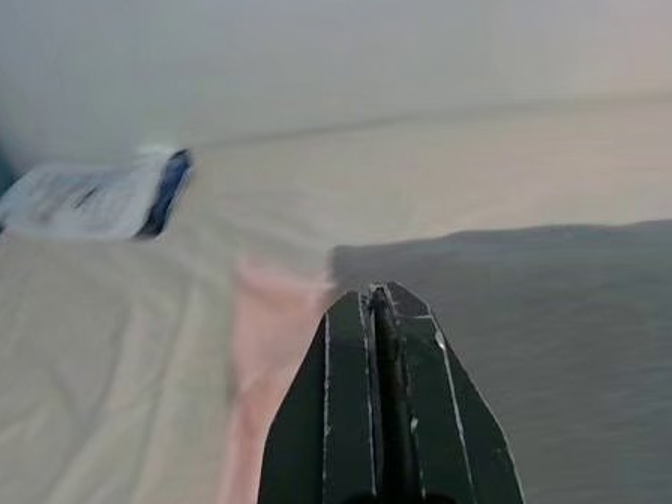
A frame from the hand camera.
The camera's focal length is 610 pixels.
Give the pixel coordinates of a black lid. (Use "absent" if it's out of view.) absent
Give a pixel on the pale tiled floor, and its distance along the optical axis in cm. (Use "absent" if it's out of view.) absent
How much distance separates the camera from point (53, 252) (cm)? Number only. 84.0
